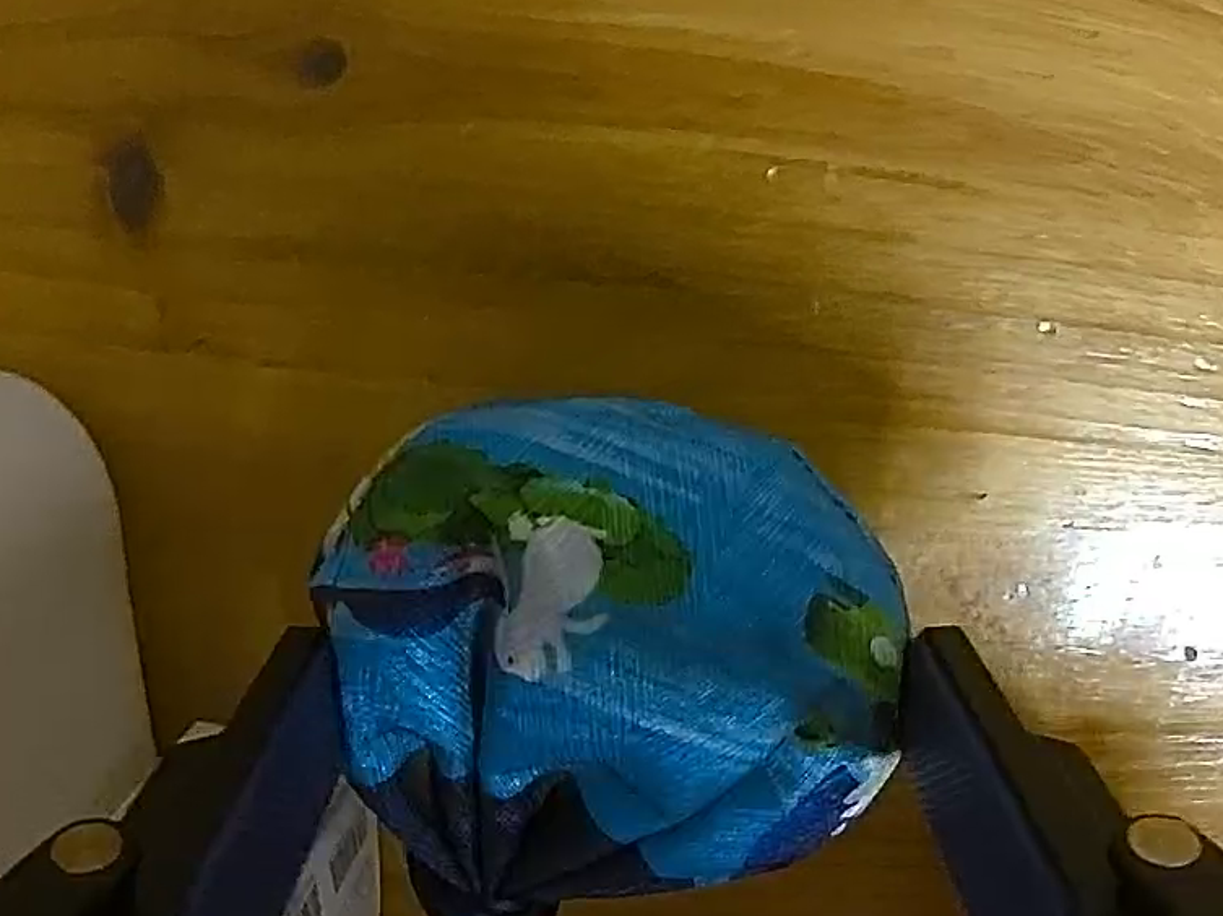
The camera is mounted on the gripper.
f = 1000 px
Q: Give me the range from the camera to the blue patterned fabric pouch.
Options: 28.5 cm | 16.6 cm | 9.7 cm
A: 9.7 cm
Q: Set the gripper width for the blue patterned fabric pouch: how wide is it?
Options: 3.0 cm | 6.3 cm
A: 6.3 cm
